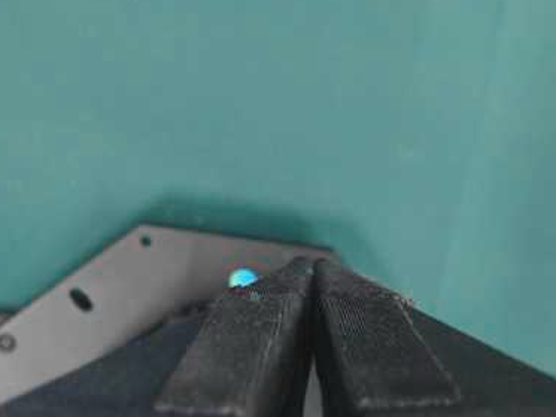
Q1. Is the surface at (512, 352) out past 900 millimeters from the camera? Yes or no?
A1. No.

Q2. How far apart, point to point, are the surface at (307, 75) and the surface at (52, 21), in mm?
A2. Just about 112 millimeters.

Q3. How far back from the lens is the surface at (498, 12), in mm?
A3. Approximately 412 millimeters.

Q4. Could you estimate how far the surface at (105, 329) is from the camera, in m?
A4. About 0.435 meters.

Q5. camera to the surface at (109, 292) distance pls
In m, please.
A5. That's 0.431 meters.

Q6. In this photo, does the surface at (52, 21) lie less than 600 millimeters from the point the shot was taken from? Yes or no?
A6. Yes.

